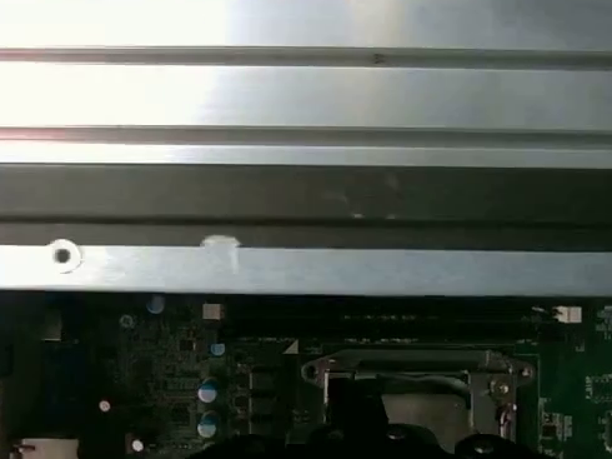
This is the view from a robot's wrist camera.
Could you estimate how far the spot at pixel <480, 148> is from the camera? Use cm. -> Around 23.8 centimeters.
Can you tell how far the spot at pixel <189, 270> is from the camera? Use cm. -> Around 7.2 centimeters.
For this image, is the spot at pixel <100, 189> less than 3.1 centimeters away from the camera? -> Nope.
